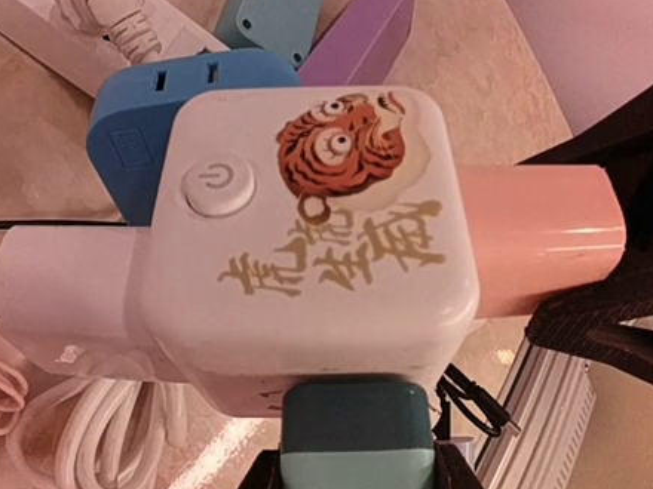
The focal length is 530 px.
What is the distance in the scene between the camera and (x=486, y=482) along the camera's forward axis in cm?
38.5

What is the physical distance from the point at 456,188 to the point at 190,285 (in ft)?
0.158

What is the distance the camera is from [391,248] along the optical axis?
8.4 cm

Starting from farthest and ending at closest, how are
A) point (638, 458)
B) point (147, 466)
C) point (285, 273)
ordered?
1. point (638, 458)
2. point (147, 466)
3. point (285, 273)

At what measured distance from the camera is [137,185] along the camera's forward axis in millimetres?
128

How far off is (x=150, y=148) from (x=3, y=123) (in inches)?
5.12

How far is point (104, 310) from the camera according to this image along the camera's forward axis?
0.325ft

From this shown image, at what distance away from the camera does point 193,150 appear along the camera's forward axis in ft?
0.312

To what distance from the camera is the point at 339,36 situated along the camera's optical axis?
0.296 meters

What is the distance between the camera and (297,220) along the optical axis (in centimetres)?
8.7

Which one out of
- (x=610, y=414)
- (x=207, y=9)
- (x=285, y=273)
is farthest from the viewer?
(x=610, y=414)

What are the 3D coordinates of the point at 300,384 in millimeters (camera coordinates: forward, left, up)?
(91, 5, -25)

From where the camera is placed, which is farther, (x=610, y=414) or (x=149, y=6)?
(x=610, y=414)

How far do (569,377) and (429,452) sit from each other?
19.68 inches

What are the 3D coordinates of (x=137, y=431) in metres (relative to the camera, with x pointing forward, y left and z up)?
(0.201, 0.079, -0.079)

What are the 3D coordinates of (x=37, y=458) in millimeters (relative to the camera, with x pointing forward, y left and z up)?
(183, 120, -90)

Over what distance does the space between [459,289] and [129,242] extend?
0.067 meters

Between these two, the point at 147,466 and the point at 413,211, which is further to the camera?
the point at 147,466

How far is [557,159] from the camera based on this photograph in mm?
143

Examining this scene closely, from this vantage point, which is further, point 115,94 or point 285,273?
point 115,94

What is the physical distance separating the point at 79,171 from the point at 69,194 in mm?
12

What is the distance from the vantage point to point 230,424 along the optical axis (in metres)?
0.250

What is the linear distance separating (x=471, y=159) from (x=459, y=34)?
141 millimetres
